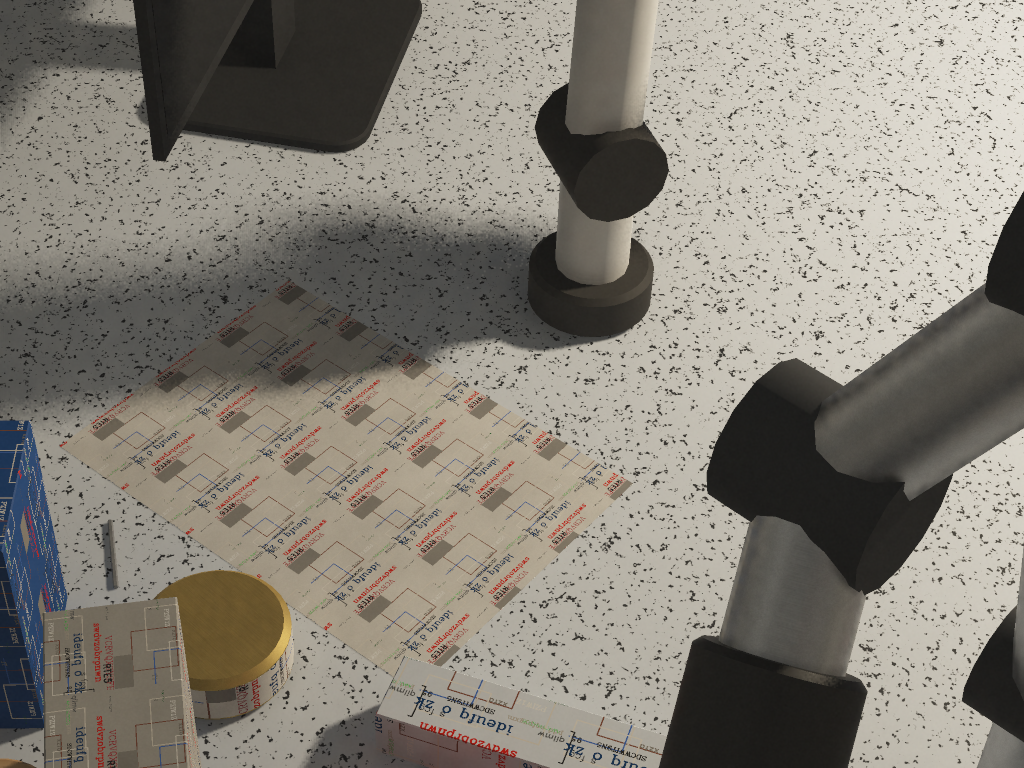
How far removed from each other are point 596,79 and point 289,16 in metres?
0.421

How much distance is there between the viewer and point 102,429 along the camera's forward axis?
120.6cm

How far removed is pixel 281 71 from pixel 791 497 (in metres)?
0.896

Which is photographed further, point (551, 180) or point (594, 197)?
point (551, 180)

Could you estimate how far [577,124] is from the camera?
3.894 ft

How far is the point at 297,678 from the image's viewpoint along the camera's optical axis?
42.18 inches

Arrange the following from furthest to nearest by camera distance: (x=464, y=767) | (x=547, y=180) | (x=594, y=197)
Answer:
(x=547, y=180)
(x=594, y=197)
(x=464, y=767)

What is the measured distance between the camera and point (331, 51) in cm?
149.9

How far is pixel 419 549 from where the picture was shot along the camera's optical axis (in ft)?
3.749

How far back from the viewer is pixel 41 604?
103.2 centimetres

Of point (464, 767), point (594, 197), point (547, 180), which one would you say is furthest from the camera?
point (547, 180)

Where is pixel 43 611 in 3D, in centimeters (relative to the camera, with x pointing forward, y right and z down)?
(103.7, -25.8, 12.5)

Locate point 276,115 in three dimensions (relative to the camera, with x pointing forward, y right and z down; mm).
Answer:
(1436, -179, -204)

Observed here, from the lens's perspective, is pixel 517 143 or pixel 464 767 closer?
pixel 464 767

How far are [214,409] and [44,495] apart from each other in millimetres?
199

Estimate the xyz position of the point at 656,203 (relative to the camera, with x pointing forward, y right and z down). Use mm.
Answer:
(1390, 106, -133)

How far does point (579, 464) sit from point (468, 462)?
70 millimetres

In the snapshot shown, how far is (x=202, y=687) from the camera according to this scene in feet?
3.365

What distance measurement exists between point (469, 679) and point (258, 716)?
12.2cm

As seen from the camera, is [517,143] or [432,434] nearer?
[432,434]

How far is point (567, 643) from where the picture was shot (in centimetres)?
109.5

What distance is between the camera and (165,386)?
1236 millimetres

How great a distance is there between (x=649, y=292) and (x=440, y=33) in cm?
37.1
